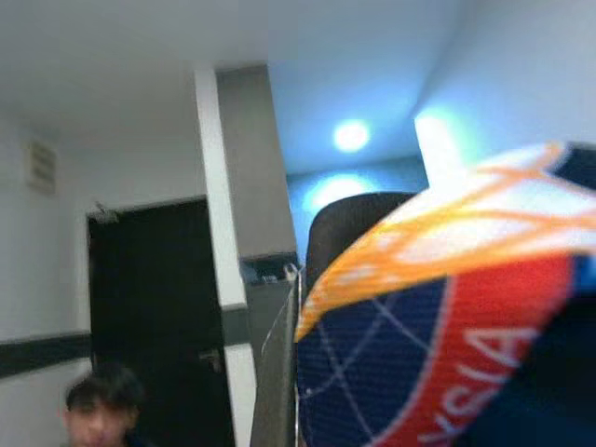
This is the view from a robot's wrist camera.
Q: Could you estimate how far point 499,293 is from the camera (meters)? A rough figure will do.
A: ~0.06 m.
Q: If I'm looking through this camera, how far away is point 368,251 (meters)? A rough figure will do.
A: ~0.07 m.
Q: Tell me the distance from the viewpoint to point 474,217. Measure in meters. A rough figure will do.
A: ~0.06 m.
